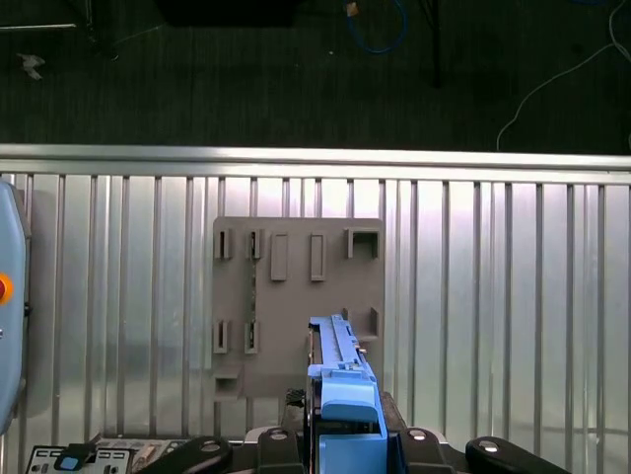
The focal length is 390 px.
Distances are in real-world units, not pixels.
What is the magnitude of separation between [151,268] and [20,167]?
8.03 inches

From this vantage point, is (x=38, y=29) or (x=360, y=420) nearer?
(x=360, y=420)

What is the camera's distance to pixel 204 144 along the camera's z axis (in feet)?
4.282

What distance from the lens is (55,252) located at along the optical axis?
0.475 m

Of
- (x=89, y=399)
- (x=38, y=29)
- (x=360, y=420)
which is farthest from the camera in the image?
(x=38, y=29)

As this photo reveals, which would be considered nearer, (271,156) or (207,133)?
(271,156)

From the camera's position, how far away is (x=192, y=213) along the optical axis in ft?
1.571

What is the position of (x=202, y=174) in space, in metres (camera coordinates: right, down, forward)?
(-0.139, -0.084, 0.480)

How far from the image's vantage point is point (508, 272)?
0.486 meters

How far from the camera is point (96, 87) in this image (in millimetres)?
1304

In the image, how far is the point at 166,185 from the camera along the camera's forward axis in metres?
0.479

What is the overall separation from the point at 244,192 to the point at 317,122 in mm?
897

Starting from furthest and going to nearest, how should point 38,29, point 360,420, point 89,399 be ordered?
point 38,29 > point 89,399 > point 360,420

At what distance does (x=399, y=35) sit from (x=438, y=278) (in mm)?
1122

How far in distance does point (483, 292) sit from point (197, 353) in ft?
1.188

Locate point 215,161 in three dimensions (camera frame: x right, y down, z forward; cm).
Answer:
(-12.4, -9.9, 48.0)

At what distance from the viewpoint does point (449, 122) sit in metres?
1.308

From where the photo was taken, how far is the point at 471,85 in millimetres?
1310

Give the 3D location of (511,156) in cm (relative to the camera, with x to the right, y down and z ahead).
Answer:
(24.5, -10.7, 48.5)

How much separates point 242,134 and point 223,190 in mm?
886

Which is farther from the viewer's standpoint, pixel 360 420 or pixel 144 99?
pixel 144 99

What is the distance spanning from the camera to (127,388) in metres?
0.475

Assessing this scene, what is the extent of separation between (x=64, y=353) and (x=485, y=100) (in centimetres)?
136.4
